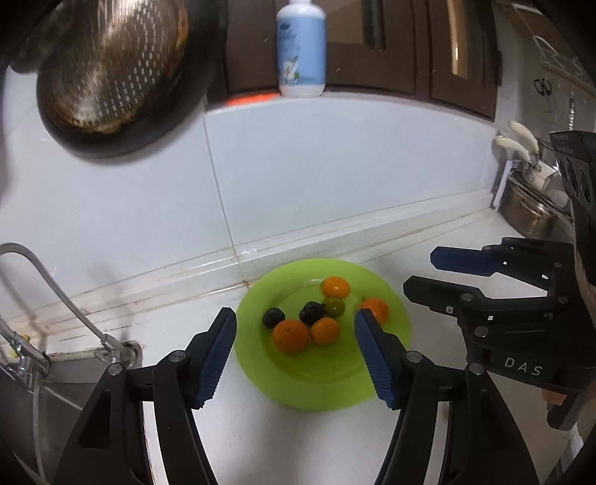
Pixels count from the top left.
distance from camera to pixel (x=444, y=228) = 42.4 cm
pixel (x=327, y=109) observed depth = 23.4 cm
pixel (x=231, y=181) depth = 25.6 cm
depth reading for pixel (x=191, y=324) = 29.1 cm
